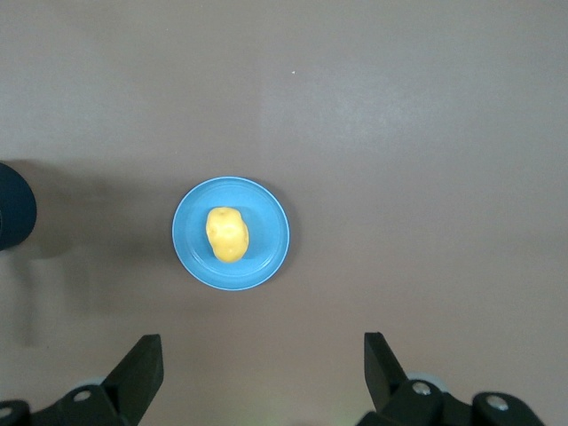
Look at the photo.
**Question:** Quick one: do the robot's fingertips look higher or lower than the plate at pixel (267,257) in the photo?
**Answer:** lower

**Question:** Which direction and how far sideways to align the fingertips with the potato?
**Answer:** left by 7.9 cm

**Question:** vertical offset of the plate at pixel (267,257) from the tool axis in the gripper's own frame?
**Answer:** down by 6.6 cm

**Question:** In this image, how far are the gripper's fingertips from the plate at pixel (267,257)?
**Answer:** approximately 43.6 cm

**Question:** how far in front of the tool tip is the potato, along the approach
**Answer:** approximately 37.7 cm

